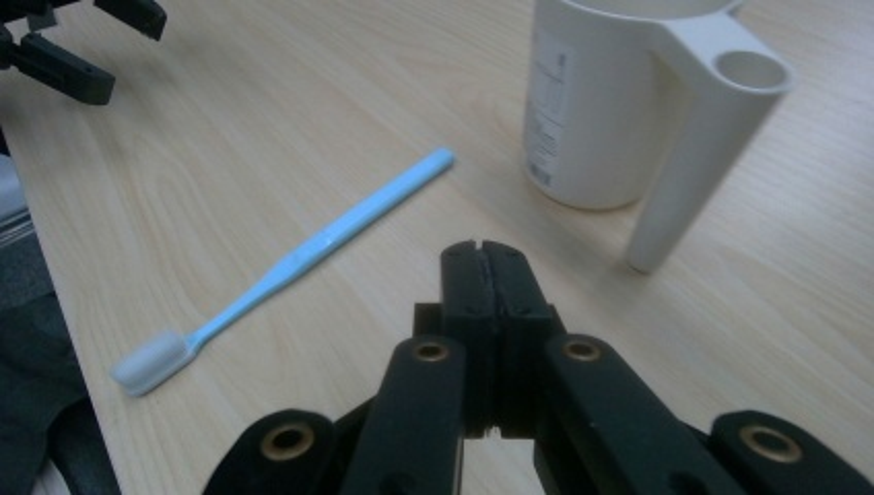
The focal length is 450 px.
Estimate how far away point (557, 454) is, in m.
0.066
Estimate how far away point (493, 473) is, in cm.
15.7
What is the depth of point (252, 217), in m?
0.235
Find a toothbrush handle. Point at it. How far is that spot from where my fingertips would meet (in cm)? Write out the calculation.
Where the fingertips would meet: pixel (471, 273), depth ≈ 11.2 cm
Toothbrush handle: pixel (409, 182), depth ≈ 23.4 cm
Forward = object depth − fingertip depth = 23.4 − 11.2 = 12.2 cm
Right of the fingertips ≈ -2.3 cm
Down from the fingertips ≈ -4.0 cm
Total distance = √(forward² + right² + down²) = √(12.2² + (-2.3)² + (-4.0)²) = 13.0 cm
